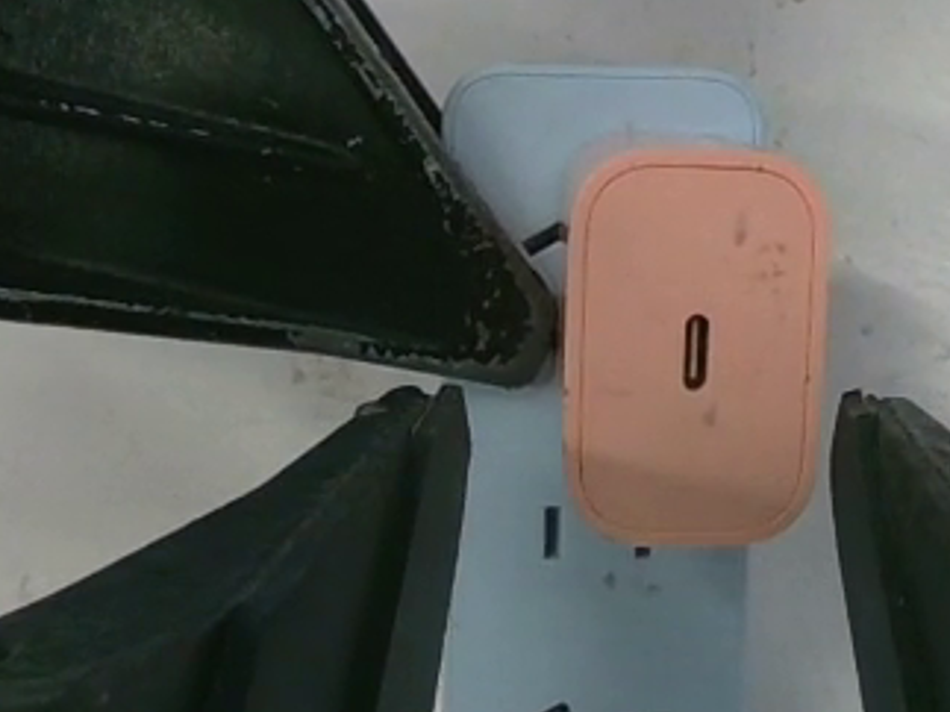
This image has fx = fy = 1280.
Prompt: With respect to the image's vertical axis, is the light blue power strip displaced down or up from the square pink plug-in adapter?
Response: down

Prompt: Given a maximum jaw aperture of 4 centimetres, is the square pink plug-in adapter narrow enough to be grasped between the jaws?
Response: Yes

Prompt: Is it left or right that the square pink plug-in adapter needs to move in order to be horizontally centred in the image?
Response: left

